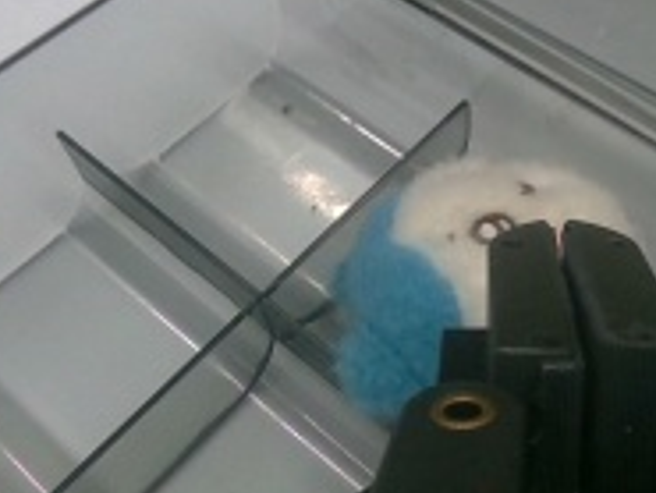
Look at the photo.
In camera coordinates, the blue-and-white fuzzy ball at pixel <430, 274> has a depth of eleven centimetres.
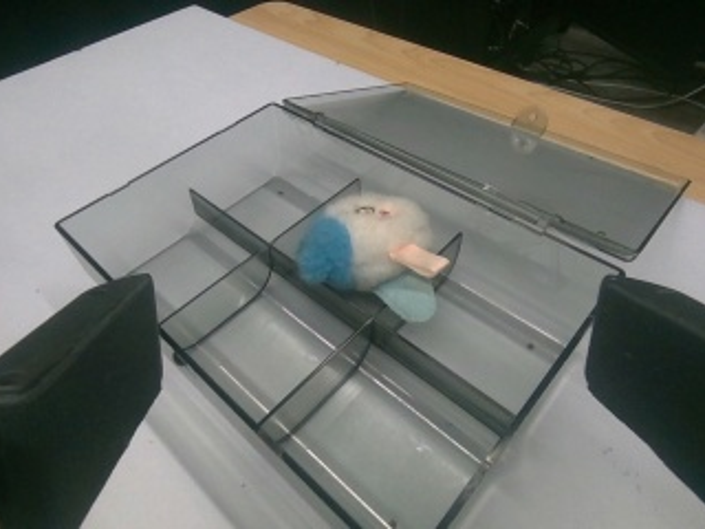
In camera coordinates, the plush toy at pixel <364, 247> has a depth of eighteen centimetres.
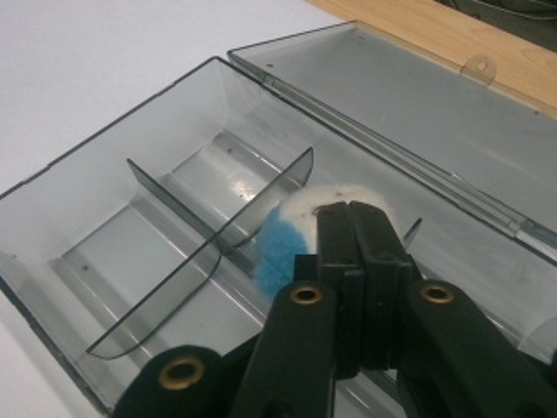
In camera coordinates, the surface at <108, 300> has a depth of seventeen centimetres.
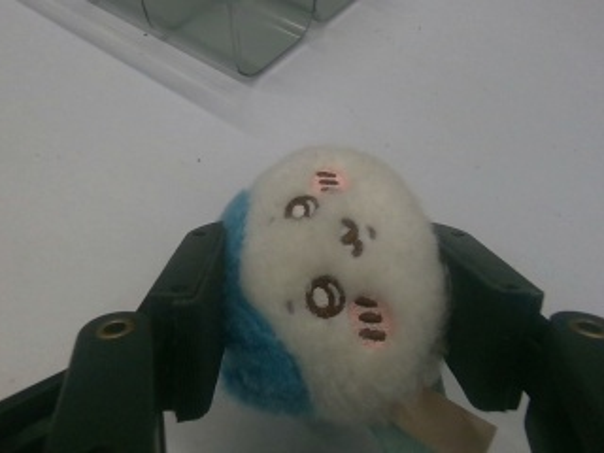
In camera coordinates, the surface at <197, 387> has a depth of seven centimetres.
